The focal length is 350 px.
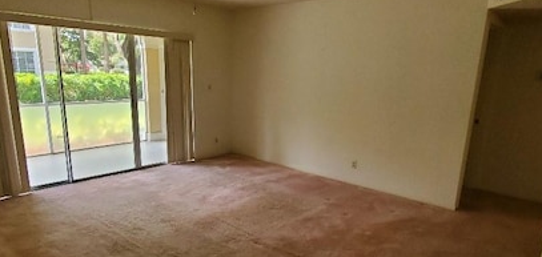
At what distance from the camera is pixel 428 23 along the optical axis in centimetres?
399

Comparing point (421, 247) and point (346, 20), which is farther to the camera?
point (346, 20)

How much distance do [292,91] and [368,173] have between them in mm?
1681

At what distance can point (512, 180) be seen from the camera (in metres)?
4.59

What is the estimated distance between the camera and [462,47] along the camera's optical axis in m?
3.78

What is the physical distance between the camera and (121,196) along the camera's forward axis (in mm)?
3985

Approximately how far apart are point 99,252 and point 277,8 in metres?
4.15

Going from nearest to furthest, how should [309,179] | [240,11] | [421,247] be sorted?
[421,247] < [309,179] < [240,11]

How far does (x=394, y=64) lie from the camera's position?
4.28m

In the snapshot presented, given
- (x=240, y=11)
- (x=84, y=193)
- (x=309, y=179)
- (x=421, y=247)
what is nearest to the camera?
(x=421, y=247)

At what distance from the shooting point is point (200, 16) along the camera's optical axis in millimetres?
5532

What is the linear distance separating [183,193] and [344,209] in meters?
1.92

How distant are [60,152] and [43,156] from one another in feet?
1.05

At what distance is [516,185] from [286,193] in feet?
9.74

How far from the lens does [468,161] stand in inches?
192

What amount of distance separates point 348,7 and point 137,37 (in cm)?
297

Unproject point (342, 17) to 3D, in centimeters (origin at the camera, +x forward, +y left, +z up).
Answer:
(467, -92, 143)

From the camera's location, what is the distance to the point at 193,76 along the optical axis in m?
5.59

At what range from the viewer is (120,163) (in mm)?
5483

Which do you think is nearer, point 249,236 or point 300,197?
point 249,236

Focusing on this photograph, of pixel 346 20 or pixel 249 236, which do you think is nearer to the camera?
pixel 249 236

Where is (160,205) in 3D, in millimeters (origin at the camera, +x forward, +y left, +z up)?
(3757, 1241, -866)

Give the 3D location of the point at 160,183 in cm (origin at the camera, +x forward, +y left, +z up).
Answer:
(453, 149, -74)
